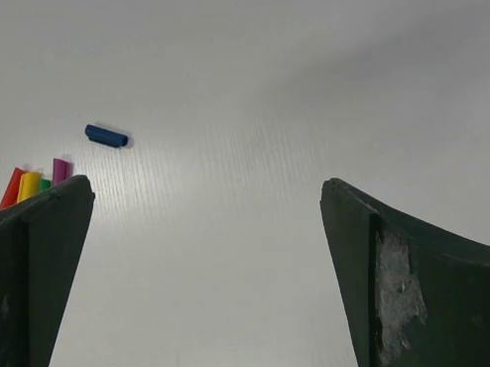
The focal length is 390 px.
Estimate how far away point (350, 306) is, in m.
0.12
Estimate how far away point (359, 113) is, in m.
0.31
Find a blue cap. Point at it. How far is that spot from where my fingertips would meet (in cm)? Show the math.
Where the fingertips would meet: at (212, 182), depth: about 14.9 cm
Blue cap: at (106, 136), depth: about 35.5 cm
Forward = object depth - fingertip depth = 35.5 - 14.9 = 20.6 cm
Right of the fingertips: about -10.1 cm
Down from the fingertips: about -1.8 cm
Total distance = sqrt(forward^2 + right^2 + down^2) = sqrt(20.6^2 + (-10.1)^2 + (-1.8)^2) = 23.0 cm
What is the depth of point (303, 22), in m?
0.34
